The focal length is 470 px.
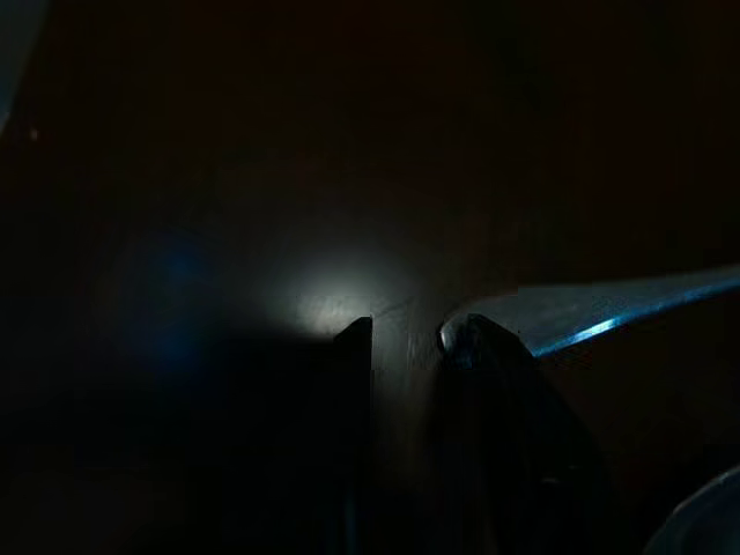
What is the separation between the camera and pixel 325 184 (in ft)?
0.394

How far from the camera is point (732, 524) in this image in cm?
11.0

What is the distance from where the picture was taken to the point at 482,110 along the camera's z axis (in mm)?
135

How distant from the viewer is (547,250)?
127mm

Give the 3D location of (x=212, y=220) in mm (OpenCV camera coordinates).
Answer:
(-37, -12, 111)

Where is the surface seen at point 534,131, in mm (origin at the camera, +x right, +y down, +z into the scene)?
(49, -41, 136)

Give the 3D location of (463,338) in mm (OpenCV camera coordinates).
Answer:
(23, 16, 113)

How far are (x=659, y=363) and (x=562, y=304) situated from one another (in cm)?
3.5

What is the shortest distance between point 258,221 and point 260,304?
20 millimetres

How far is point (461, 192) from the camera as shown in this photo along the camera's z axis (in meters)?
0.129

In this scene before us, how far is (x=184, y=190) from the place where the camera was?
113mm

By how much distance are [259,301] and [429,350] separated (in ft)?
0.139

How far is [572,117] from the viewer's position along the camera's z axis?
0.453 ft

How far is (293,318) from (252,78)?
0.064 meters

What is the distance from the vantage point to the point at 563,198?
0.135 m

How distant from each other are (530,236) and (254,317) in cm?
7.7

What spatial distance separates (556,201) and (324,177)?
0.067 m

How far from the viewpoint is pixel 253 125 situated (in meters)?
0.120
